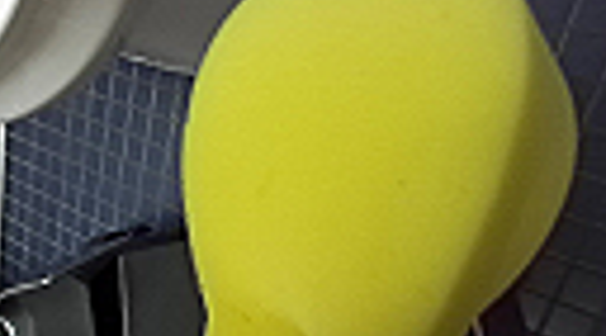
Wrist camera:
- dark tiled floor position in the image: (92, 172)
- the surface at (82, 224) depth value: 881 mm
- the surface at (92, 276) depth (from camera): 491 mm
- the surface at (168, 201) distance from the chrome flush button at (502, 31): no chrome flush button in this image
